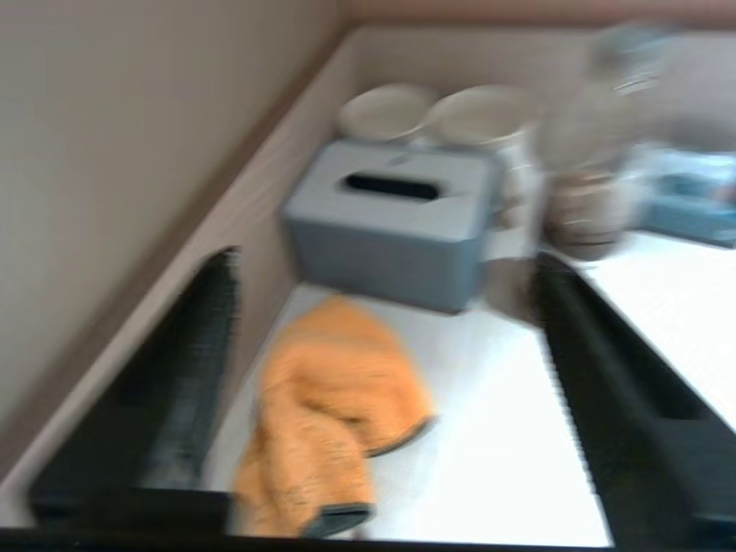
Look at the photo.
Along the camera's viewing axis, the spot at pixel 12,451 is 228 mm out.
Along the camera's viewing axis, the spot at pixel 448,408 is 383 mm out.
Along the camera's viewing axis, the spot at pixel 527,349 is 409 mm out.
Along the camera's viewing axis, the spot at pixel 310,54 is 448 mm out.
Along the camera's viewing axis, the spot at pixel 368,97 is 518 mm out.
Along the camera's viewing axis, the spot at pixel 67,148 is 236 mm out.
